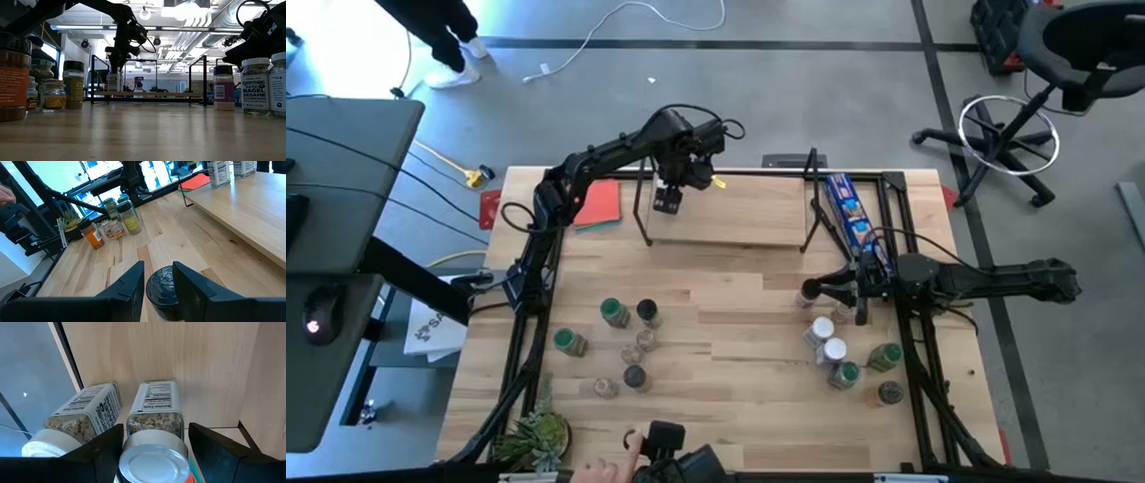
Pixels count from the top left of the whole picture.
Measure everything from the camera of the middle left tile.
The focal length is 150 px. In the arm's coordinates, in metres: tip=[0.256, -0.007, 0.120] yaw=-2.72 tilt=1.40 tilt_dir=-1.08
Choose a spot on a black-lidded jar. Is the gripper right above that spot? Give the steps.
Black-lidded jar: pixel (163, 290)
Where the gripper would land: (168, 287)
Error right in the picture ~ -0.004 m
Error up in the picture ~ -0.002 m
Picture right, in the arm's axes = (cos(yaw), sin(yaw)) = (cos(-2.72), sin(-2.72)) = (-0.912, -0.409)
Picture up, in the arm's axes = (-sin(yaw), cos(yaw)) = (0.409, -0.912)
Move = error right * picture right + error up * picture up = -0.004 * (-0.912, -0.409) + (-0.002) * (0.409, -0.912) = (0.003, 0.003) m
Target = tip + move = (0.256, -0.007) + (0.003, 0.003) = (0.259, -0.004) m
Distance to move = sqrt(0.003**2 + 0.003**2) = 0.004 m
Lined up (within 0.02 m)? 0.004 < 0.02, so yes
